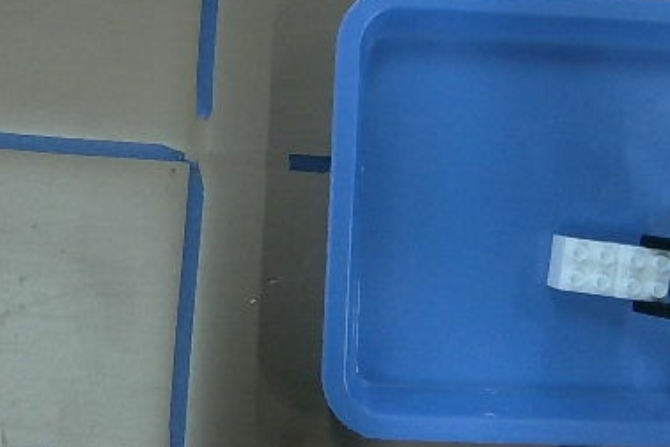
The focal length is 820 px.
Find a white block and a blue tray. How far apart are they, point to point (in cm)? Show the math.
White block: at (615, 270), depth ≈ 50.0 cm
Blue tray: at (506, 119), depth ≈ 51.8 cm
Gap across the image ≈ 11.1 cm
Depth gap = 51.8 - 50.0 = 1.8 cm
Distance = √(gap across the image² + depth gap²) = √(11.1² + 1.8²) = 11.2 cm
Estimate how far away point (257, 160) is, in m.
0.515
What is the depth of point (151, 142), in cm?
51.3
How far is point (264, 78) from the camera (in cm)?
51.5
